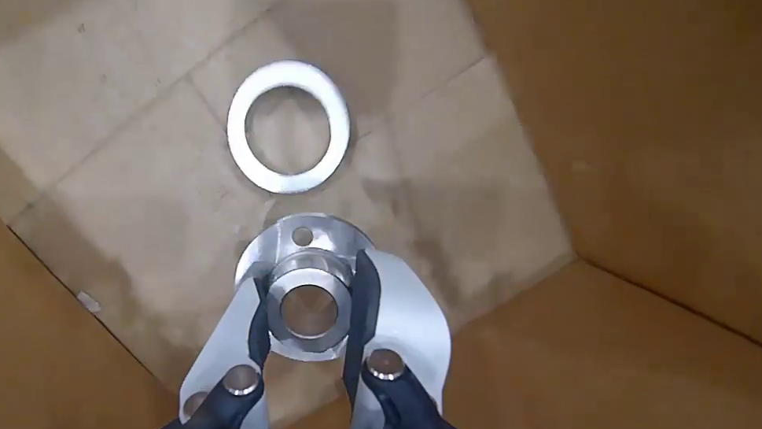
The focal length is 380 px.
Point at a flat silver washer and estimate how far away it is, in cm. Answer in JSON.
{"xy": [288, 127], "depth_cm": 17.0}
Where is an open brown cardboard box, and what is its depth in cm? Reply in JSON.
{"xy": [696, 123], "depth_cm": 9.0}
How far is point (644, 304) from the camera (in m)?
0.157
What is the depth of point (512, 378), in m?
0.168
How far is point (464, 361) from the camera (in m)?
0.192
